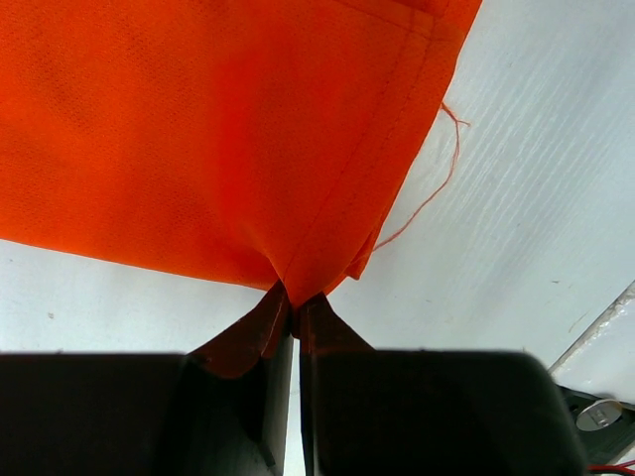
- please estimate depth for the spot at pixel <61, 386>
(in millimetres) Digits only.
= 32
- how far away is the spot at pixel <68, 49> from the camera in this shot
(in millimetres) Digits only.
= 115
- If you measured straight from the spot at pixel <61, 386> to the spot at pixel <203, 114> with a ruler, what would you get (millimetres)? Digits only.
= 105
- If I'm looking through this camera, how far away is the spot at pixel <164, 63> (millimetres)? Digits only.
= 115
